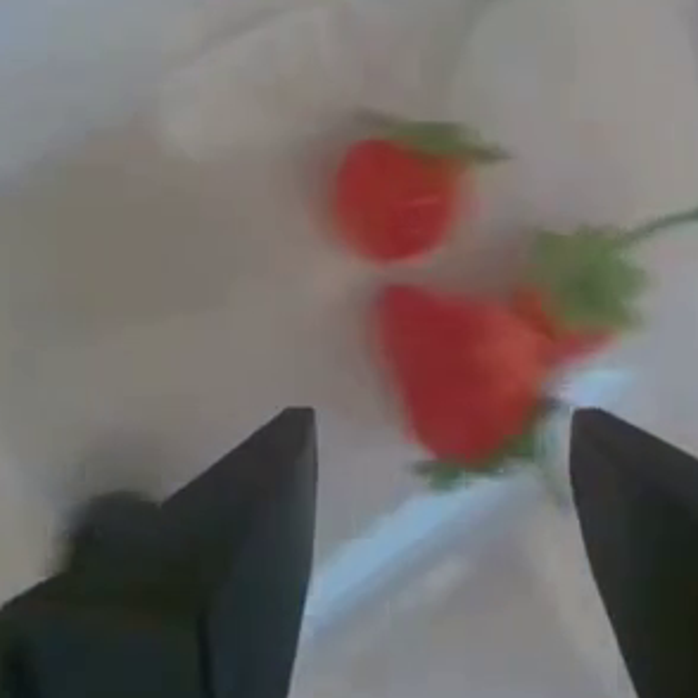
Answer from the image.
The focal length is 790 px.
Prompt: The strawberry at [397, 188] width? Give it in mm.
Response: 24 mm

